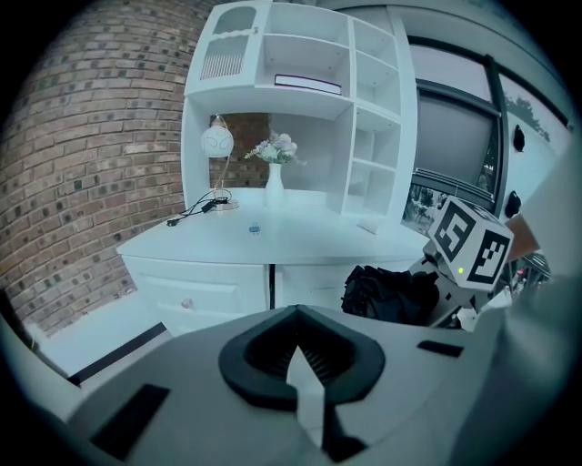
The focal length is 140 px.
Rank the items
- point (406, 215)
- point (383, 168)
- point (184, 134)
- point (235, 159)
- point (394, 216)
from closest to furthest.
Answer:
point (184, 134) → point (383, 168) → point (394, 216) → point (235, 159) → point (406, 215)

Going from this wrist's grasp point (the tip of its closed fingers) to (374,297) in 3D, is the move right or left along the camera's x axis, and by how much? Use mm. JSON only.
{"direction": "right", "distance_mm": 87}

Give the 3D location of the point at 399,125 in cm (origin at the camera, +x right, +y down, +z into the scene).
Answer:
(50.5, -52.7, 45.2)

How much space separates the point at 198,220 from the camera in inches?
15.99

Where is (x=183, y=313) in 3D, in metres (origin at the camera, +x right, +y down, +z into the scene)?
(-0.296, 0.209, 0.278)

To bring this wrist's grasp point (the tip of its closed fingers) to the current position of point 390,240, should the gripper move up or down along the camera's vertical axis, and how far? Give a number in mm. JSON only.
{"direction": "up", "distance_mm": 37}

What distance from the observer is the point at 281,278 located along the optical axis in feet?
0.87

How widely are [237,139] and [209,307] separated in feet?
3.43

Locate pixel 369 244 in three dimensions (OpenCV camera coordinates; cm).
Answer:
(19.6, 2.4, 32.9)

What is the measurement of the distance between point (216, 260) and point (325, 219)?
386 millimetres

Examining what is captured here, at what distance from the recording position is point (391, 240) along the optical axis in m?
0.36

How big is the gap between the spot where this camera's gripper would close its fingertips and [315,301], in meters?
0.23

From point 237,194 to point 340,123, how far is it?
65.1cm

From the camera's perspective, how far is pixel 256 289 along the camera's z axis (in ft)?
0.88

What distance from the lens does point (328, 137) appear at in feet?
2.77

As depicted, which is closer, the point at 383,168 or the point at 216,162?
the point at 383,168

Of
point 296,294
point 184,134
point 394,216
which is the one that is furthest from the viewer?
point 394,216

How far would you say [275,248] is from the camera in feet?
0.91

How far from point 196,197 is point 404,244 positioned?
33.48 inches

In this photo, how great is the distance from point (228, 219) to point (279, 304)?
0.34 meters

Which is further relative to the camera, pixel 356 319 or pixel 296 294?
pixel 296 294

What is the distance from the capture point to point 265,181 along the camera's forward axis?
1190mm

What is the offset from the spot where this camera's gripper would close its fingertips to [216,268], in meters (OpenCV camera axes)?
(-0.155, 0.011, 0.127)

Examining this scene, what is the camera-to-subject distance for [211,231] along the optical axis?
332mm

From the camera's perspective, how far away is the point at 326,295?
33.2 centimetres

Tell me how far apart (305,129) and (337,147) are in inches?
19.69
